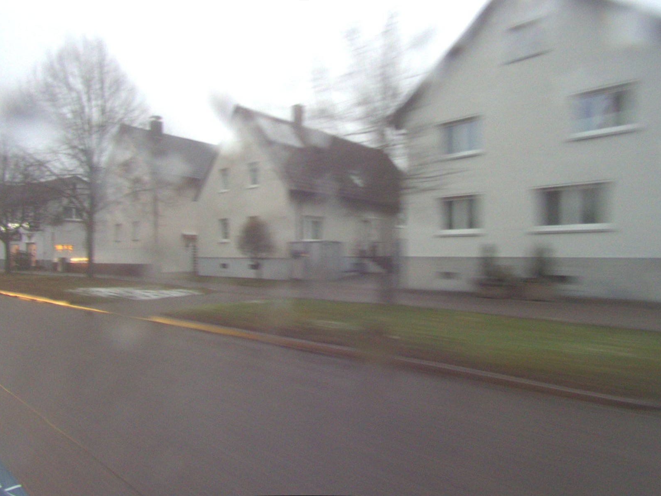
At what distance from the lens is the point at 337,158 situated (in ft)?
29.8

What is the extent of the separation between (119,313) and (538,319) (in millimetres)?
9741

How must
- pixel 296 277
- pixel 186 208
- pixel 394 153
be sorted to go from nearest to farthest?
pixel 394 153 → pixel 296 277 → pixel 186 208

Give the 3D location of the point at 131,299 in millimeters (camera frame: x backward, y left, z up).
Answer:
(-13055, 6458, -1641)

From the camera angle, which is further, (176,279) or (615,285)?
(176,279)

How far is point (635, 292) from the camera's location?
1170 centimetres

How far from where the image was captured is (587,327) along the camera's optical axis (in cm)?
745

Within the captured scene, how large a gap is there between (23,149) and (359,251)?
1767 cm

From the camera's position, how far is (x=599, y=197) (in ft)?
40.9

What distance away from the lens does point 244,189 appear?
22.3m

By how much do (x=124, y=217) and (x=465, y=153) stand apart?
2535cm

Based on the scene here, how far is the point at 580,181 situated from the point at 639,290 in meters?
3.31

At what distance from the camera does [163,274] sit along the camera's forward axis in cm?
2506

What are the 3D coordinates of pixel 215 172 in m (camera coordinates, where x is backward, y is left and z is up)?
(-23.75, 6.72, 4.29)

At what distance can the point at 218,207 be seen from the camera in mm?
23591

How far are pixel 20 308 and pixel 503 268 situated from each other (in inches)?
585

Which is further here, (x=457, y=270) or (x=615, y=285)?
(x=457, y=270)

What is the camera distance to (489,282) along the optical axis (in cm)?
1279

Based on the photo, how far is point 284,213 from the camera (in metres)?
20.5

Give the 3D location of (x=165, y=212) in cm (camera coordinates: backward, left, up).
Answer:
(-2796, 1150, 238)

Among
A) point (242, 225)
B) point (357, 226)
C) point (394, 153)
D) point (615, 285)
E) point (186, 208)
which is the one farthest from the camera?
point (186, 208)

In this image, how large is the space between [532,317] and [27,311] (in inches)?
492

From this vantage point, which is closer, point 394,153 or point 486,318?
point 486,318
